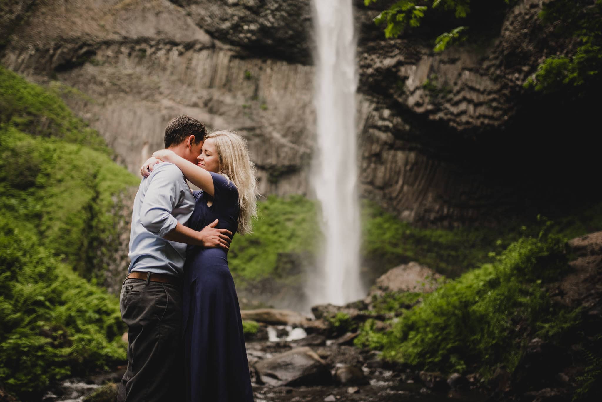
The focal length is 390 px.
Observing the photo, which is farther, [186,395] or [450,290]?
[450,290]

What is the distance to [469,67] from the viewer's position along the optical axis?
21.2 m

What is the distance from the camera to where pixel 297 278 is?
21391 millimetres

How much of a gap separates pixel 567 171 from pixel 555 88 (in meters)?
19.3

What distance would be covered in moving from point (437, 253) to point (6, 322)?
69.5 feet

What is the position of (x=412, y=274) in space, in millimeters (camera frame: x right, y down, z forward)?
(5319, 3490, 18688)

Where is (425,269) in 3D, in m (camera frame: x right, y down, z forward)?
(6.07, 3.34, 19.11)

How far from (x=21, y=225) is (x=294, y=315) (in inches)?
356

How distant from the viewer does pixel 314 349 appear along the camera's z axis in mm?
9445

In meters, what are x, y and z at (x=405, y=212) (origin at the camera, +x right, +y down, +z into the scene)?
(6.60, 0.70, 24.69)

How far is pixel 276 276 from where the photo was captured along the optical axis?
21.2 metres

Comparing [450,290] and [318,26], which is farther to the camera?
[318,26]

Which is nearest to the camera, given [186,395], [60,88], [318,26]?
[186,395]

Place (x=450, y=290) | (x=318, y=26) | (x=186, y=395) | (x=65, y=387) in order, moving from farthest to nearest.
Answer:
1. (x=318, y=26)
2. (x=450, y=290)
3. (x=65, y=387)
4. (x=186, y=395)

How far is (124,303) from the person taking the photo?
8.28 ft

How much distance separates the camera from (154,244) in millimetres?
2643

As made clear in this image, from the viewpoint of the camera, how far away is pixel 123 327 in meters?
8.35

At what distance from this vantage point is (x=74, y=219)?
439 inches

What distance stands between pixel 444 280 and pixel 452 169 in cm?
1559

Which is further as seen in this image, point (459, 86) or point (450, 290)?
point (459, 86)

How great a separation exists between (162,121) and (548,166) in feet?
73.0

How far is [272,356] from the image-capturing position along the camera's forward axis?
8.35 m

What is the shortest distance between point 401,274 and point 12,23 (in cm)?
2372
